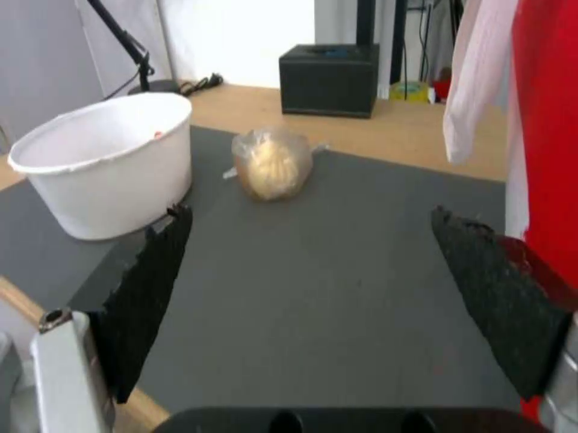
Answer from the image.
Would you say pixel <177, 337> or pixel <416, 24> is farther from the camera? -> pixel <416, 24>
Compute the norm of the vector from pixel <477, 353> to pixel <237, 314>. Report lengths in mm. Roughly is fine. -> about 223 millimeters
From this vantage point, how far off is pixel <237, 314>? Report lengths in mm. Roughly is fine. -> about 304 millimeters
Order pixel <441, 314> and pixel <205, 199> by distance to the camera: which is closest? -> pixel <441, 314>
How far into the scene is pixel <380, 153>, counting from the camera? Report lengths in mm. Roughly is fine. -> about 520 millimeters
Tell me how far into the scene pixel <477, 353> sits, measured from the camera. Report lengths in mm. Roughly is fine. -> about 253 millimeters
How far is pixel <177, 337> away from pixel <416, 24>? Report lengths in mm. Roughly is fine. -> about 1784 millimeters
